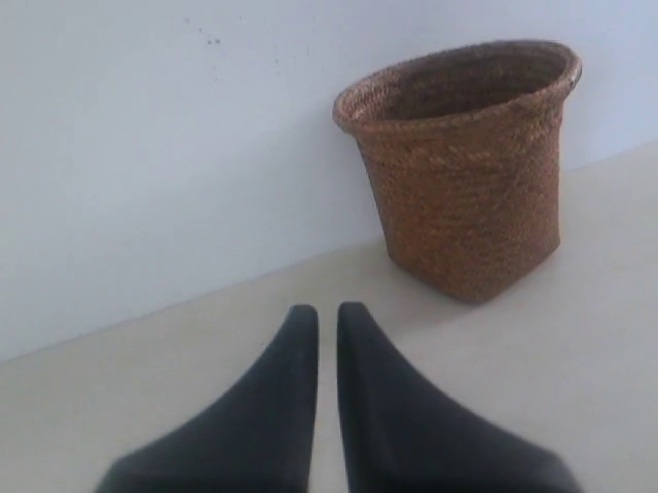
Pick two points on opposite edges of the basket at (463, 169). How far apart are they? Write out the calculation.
Actual size ≈ 30.2 cm
Edges: (441, 52), (531, 270)
Apparent size = √((531 − 441)² + (270 − 52)²) = 236 px
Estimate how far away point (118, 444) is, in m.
0.515
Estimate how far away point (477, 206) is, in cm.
50.8
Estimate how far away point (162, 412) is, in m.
0.540
